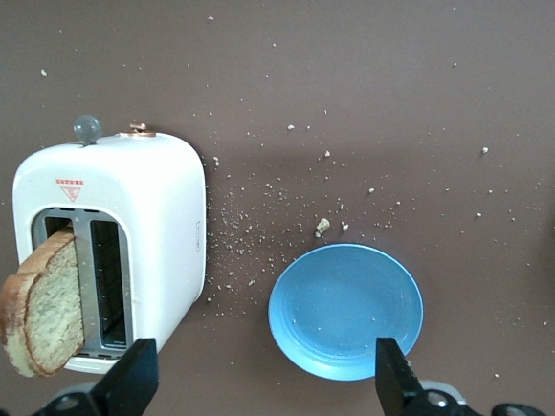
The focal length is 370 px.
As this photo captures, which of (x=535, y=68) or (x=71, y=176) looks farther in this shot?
(x=535, y=68)

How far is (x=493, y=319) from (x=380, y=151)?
27.6 cm

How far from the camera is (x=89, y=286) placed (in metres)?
0.346

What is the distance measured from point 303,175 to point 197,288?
194mm

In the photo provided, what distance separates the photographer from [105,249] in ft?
1.179

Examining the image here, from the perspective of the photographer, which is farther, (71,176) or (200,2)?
(200,2)

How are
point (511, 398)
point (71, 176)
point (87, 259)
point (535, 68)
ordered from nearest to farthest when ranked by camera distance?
point (71, 176)
point (87, 259)
point (535, 68)
point (511, 398)

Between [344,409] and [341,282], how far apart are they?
8.28 inches

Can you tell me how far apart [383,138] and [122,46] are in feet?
1.071

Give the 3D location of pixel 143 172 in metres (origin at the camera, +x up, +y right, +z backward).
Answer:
(0.031, -0.116, -0.324)

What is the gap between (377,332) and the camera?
498 mm

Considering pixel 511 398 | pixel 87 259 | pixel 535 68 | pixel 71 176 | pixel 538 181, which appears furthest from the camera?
pixel 511 398

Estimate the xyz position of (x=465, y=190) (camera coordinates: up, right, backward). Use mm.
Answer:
(21, 229, -441)

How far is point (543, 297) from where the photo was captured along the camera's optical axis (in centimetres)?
46.7

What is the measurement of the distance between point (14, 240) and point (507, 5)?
0.680m

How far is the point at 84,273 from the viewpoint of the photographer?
1.123ft

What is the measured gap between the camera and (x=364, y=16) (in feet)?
1.324

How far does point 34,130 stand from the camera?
18.74 inches

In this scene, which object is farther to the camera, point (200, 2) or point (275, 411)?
point (275, 411)

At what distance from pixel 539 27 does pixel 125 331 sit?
0.528 meters

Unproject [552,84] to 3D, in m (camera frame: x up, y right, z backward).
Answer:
(0.139, 0.309, -0.401)

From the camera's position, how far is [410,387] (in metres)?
0.112

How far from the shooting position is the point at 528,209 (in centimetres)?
43.9
